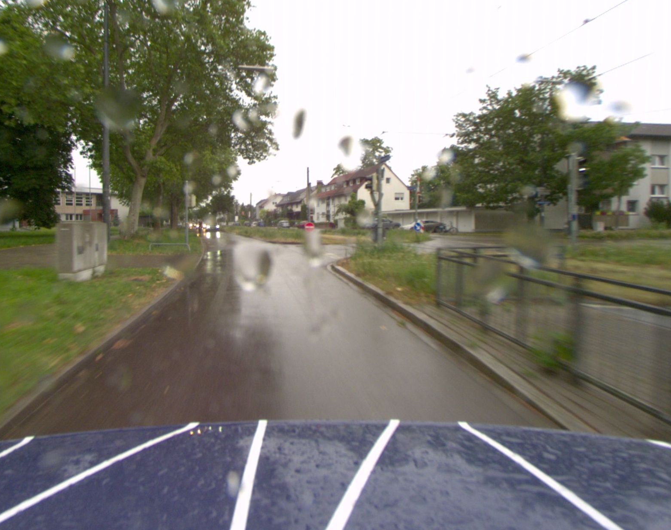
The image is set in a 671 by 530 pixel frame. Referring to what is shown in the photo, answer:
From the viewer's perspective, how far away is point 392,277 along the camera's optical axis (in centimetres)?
935

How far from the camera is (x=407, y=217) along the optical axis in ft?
174

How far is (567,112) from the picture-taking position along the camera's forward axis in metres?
32.9

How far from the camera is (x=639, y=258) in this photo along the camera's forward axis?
14675 mm

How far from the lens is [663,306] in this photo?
788cm

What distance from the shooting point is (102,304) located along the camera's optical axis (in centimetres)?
648

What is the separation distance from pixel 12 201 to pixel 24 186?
8.66ft

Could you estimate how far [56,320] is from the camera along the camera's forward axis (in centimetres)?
509

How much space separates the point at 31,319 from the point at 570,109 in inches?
1368

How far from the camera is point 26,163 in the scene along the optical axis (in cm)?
1809

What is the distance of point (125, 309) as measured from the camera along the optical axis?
653 cm

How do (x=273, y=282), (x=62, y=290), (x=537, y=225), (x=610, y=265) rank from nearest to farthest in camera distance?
1. (x=62, y=290)
2. (x=273, y=282)
3. (x=610, y=265)
4. (x=537, y=225)

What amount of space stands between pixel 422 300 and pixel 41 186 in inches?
860

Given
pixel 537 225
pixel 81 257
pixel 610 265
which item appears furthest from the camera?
pixel 537 225

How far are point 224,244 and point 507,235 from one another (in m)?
23.8

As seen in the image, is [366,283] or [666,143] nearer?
[366,283]

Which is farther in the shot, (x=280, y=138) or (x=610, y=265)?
(x=280, y=138)

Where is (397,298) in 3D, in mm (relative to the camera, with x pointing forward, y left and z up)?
(7628, -1015, -591)

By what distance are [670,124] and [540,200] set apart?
25.0m

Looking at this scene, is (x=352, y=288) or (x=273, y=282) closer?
(x=352, y=288)

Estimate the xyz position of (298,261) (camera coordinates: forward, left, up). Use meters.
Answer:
(15.24, 1.61, 0.16)

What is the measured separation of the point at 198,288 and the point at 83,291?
8.97 feet

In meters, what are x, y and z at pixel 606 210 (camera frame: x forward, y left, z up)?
(38.80, -22.78, 5.01)
